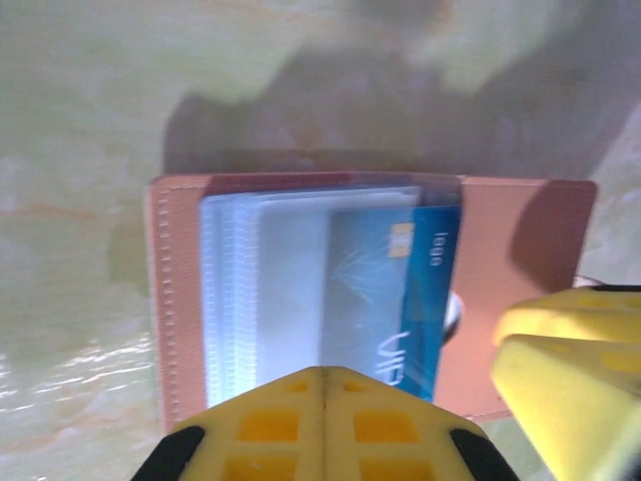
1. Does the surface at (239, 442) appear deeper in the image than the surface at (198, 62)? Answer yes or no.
no
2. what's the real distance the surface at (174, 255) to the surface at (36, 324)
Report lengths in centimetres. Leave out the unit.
3.5
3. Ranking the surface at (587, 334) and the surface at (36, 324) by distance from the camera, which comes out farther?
surface at (587, 334)
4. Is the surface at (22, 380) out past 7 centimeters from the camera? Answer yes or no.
yes
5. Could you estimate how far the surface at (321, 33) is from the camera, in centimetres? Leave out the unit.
10.9
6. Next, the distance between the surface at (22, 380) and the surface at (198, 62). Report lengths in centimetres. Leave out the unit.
8.7
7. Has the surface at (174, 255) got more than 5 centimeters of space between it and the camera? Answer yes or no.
yes
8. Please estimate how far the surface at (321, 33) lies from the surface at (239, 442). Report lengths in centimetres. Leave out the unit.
10.2
